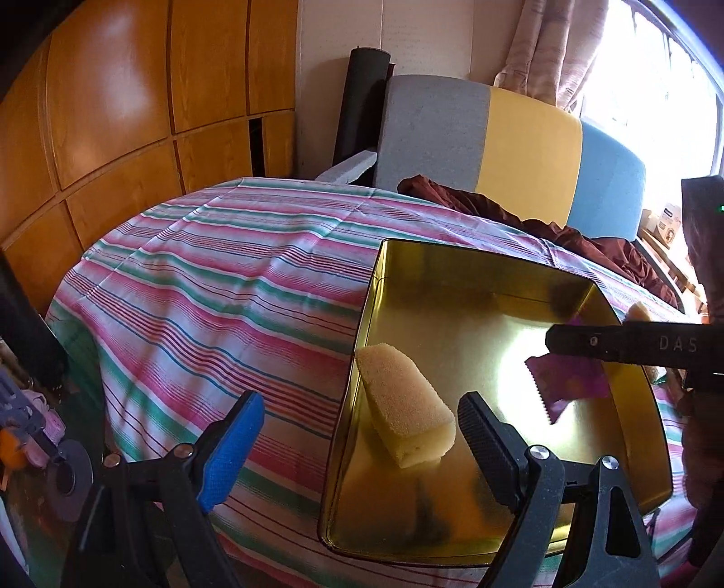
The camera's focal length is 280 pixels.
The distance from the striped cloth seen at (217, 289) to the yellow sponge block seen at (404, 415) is 25.7 cm.
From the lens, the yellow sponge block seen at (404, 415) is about 13.5 cm away.
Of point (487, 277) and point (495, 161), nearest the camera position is point (487, 277).
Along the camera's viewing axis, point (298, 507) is 14.2 cm out.
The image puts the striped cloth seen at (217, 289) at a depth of 29.0 cm.
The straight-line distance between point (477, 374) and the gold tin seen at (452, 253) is 13.0 cm.
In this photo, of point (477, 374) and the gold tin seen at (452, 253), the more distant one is the gold tin seen at (452, 253).
